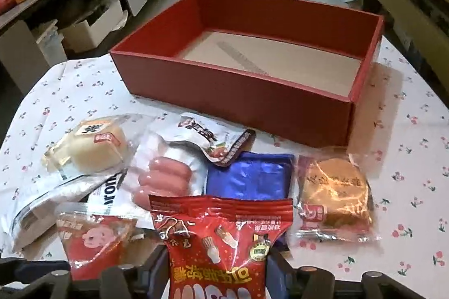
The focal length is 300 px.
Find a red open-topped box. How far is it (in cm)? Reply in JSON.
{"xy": [232, 96], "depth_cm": 28.6}
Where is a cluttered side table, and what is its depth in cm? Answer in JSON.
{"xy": [16, 10], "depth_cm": 52.7}
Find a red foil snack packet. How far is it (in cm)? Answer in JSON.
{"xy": [223, 238], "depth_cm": 14.3}
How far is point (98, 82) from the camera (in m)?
0.423
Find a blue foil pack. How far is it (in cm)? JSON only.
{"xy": [248, 177], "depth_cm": 26.0}
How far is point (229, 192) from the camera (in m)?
0.254
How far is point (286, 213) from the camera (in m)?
0.145
